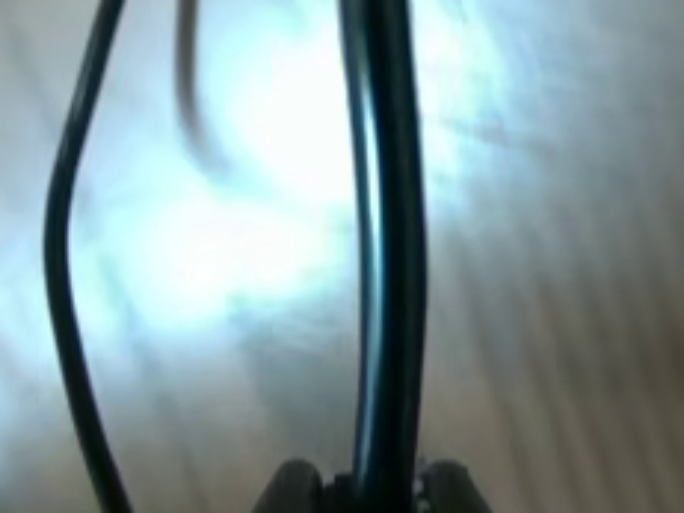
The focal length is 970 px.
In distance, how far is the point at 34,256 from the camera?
220 millimetres

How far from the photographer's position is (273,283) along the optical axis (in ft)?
0.641

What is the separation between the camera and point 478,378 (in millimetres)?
184

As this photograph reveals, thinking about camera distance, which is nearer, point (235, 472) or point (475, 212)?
point (475, 212)

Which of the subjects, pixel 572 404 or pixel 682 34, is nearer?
pixel 682 34

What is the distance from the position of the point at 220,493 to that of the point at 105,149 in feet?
0.267

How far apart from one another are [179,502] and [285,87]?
10.6 cm

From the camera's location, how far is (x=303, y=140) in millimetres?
180

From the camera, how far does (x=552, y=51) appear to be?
155 millimetres

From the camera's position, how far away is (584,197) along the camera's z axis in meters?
0.162

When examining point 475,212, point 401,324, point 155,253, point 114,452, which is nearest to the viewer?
point 401,324

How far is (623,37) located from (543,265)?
43 mm

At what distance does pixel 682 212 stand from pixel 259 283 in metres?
0.084

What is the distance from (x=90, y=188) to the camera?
206mm

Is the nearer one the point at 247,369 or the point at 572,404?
the point at 572,404

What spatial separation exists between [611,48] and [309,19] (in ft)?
0.176

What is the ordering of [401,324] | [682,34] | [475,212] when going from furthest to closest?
1. [475,212]
2. [682,34]
3. [401,324]

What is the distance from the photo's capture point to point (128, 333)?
0.710 feet

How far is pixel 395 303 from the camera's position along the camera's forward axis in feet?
0.250

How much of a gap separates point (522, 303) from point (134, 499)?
0.113m

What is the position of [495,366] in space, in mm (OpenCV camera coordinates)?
(29, 20, 181)

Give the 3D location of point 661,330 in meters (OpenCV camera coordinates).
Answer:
(0.055, 0.013, 0.165)

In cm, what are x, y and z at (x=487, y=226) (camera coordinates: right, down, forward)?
(2.6, -0.5, 17.2)
